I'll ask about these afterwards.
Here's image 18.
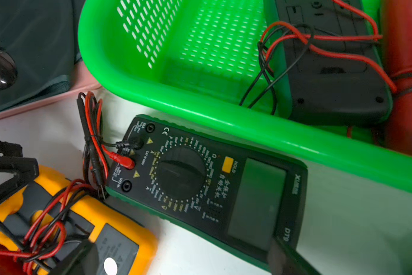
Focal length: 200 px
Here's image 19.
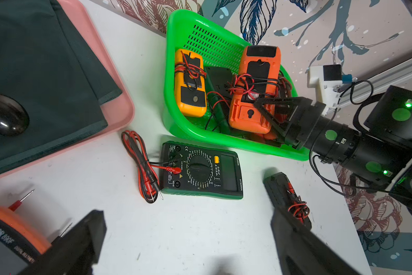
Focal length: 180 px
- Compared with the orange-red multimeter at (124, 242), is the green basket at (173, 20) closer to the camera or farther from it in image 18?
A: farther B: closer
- A
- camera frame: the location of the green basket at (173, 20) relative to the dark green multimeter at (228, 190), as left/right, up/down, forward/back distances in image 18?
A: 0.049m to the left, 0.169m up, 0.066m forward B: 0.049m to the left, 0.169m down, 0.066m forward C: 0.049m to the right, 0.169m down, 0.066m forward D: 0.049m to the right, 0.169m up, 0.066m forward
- A
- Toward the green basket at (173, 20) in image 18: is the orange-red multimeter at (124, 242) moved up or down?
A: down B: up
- B
